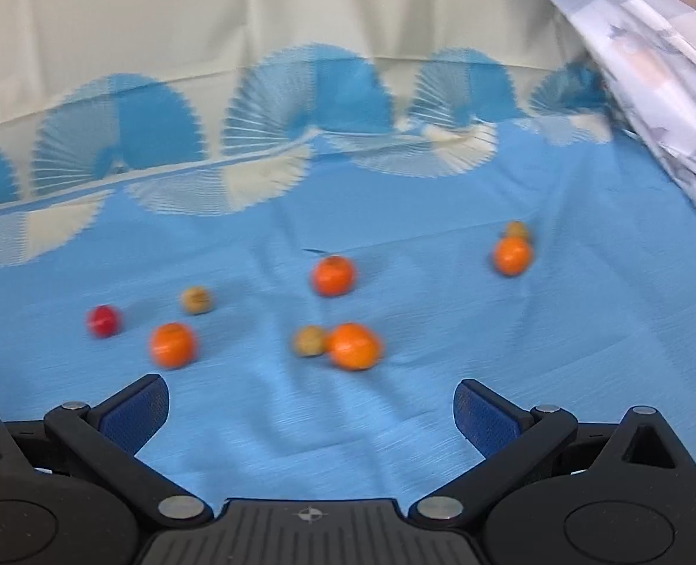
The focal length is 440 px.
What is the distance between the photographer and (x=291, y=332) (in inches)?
14.44

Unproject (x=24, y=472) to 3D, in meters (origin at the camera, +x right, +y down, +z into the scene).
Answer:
(-0.054, 0.033, 0.054)

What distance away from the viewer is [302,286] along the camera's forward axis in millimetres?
412

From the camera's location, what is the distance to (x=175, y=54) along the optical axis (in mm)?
522

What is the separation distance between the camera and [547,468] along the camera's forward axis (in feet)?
0.24

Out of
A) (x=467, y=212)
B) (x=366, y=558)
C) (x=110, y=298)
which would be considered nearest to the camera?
(x=366, y=558)

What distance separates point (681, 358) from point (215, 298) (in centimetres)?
44.9

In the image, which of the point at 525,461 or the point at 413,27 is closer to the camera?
the point at 525,461

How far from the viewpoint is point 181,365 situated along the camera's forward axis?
33.4cm

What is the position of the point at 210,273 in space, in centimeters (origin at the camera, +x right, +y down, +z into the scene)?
(-13.7, -0.9, 42.6)

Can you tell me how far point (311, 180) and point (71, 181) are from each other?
35.5 cm

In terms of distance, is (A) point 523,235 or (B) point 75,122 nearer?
(A) point 523,235

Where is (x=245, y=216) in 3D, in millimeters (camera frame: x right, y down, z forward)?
(-119, -78, 500)

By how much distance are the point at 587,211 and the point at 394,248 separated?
26.6cm

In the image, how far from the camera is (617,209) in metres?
0.50

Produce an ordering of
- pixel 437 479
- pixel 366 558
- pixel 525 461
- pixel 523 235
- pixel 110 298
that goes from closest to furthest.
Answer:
pixel 366 558, pixel 525 461, pixel 437 479, pixel 110 298, pixel 523 235

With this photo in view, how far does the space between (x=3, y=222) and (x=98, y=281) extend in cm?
24.9

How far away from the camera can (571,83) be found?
0.75 meters

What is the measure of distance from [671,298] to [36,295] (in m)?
0.70

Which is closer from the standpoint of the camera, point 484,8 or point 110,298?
point 110,298

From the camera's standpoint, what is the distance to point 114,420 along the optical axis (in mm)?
92

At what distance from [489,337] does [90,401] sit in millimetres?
336

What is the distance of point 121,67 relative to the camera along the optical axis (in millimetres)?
501
